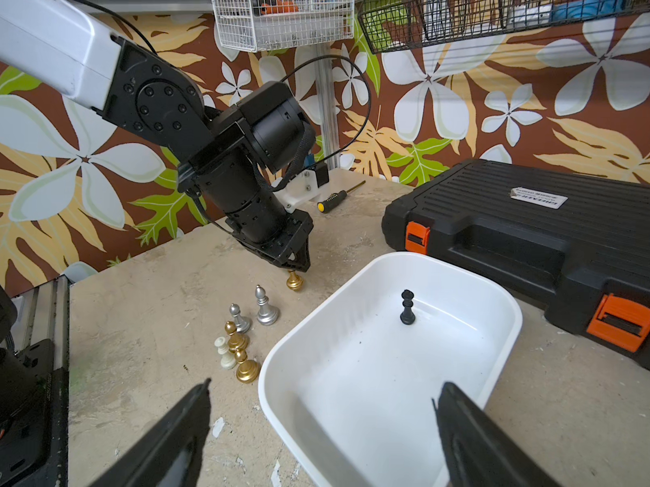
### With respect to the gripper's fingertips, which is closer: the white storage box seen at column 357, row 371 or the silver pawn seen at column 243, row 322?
The white storage box

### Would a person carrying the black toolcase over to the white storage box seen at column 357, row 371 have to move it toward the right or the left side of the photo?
Left

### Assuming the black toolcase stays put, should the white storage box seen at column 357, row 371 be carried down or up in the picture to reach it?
Up

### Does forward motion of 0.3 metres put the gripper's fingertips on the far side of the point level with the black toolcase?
Yep

